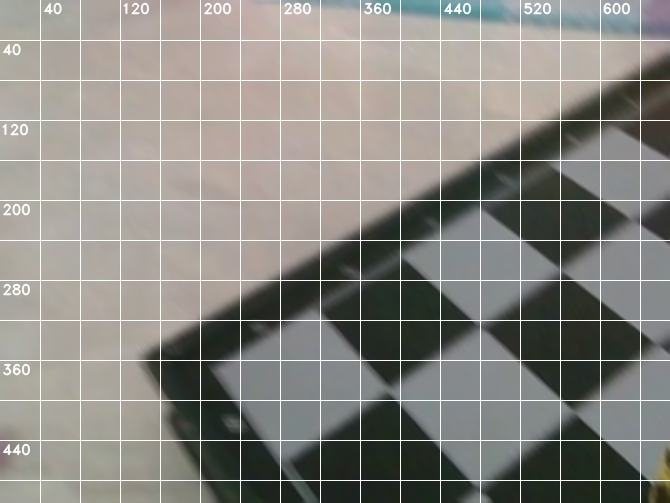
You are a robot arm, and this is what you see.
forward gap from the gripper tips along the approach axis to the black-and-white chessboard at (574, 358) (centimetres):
11.4
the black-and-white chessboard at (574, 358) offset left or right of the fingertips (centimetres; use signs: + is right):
8.7
